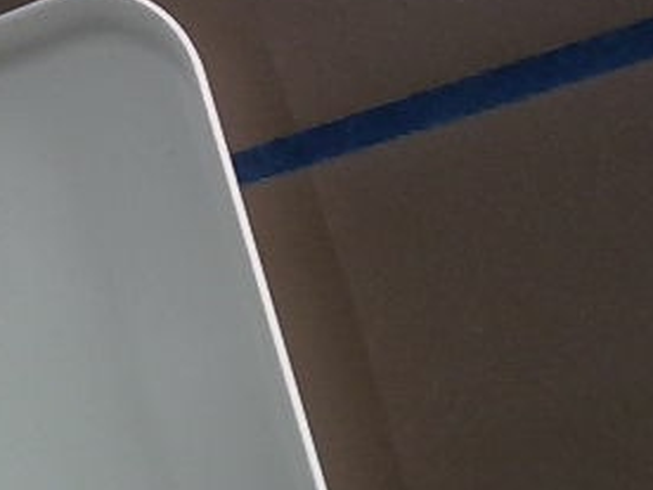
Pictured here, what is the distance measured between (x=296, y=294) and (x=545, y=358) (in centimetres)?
6.6

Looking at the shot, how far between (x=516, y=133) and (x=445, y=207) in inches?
1.04

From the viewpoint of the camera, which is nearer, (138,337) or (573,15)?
(573,15)

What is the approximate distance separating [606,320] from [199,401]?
4.30 inches

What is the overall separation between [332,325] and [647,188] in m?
0.09

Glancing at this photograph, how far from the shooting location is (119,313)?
0.31 metres

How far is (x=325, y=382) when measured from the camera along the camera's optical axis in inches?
11.89

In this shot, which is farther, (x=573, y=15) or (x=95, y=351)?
(x=95, y=351)

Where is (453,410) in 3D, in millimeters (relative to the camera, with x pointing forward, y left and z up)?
(297, -32, -42)

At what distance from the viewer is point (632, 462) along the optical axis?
0.29 meters

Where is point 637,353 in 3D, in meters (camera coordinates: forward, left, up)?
(0.288, -0.077, -0.026)

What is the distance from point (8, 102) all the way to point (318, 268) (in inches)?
4.09

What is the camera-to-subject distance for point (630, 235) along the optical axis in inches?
11.31

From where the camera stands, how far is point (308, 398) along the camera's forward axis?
0.994ft

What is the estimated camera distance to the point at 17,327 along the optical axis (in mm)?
316

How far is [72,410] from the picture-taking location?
0.31m

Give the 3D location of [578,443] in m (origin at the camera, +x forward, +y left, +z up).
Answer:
(0.292, -0.062, -0.049)

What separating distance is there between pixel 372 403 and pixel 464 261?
0.148 ft

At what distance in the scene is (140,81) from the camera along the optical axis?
30.6 cm

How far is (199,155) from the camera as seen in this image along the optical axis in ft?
1.00
